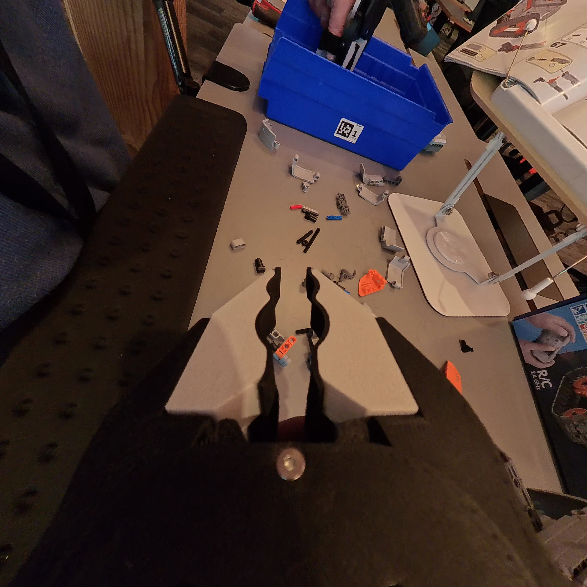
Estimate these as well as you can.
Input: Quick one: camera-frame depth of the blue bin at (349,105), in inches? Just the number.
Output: 14.7
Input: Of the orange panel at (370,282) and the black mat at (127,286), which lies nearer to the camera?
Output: black mat
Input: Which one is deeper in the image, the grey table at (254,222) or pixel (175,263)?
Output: grey table at (254,222)
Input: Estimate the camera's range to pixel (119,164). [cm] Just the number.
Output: 25.2
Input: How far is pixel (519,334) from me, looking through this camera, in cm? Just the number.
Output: 35.0
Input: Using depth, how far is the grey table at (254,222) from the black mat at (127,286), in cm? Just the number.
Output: 15.3
